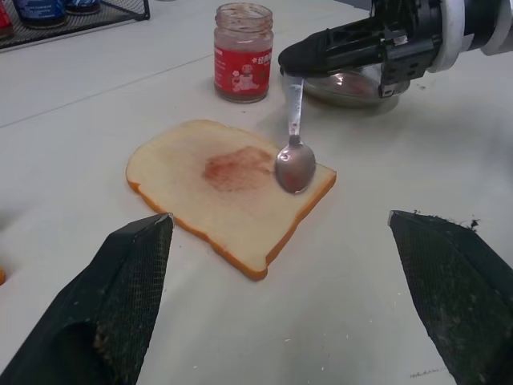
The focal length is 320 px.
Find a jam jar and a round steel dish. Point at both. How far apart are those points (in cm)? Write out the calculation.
Jam jar: at (243, 34), depth ≈ 27.7 cm
Round steel dish: at (351, 84), depth ≈ 35.4 cm
Offset in the image plane ≈ 12.0 cm
Depth offset = 35.4 − 27.7 = 7.7 cm
Straight-line distance = √(offset in the image plane² + depth offset²) = √(12.0² + 7.7²) = 14.3 cm
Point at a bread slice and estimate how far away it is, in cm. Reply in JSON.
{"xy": [205, 172], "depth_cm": 22.9}
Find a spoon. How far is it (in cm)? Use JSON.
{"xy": [294, 166], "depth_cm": 22.5}
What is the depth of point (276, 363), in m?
0.150
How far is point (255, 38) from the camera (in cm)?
28.0
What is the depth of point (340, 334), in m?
0.162
